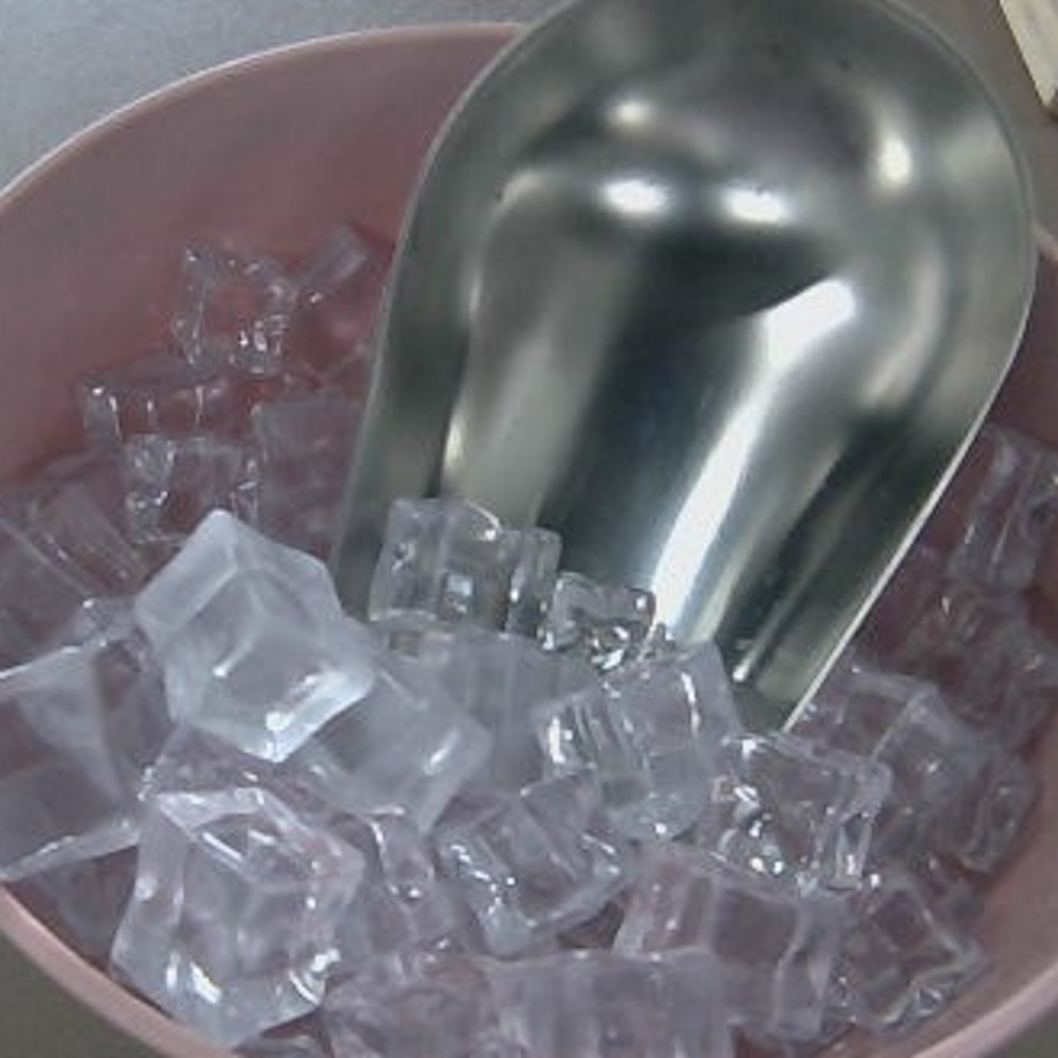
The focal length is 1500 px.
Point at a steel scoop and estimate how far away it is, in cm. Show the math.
Position in the image: (715, 332)
Edges: (429, 164), (1017, 340)
Span in the image = √((1017 - 429)² + (340 - 164)²) = 614 px
True span ≈ 9.8 cm
Depth = focal length × true span / span in the image = 1500 × 9.8 / 614 = 23.9 cm
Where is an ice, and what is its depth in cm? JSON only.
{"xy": [329, 783], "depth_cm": 22.5}
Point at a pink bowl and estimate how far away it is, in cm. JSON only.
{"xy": [8, 332], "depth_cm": 26.0}
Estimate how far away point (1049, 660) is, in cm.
24.6
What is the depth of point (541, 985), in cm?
21.3
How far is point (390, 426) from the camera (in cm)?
25.8
